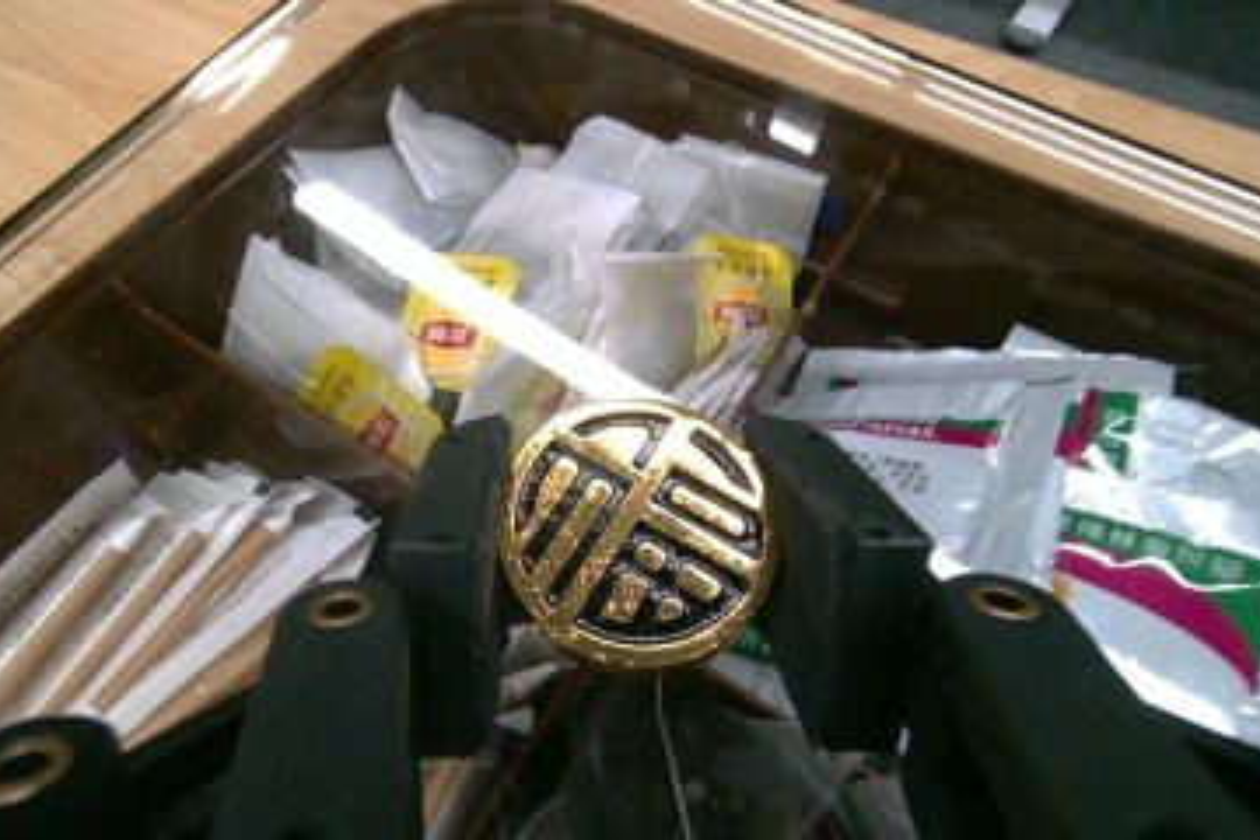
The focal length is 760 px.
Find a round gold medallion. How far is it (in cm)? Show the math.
Position in the image: (638, 568)
Edge pixels: (637, 404), (637, 666)
Size in the image = 666 - 404 = 262 px
True size ~ 3.0 cm
Distance from the camera = focal length * true size / size in the image = 760 * 3.0 / 262 = 8.7 cm
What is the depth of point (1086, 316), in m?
0.174
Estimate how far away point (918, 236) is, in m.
0.183
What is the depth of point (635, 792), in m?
0.112
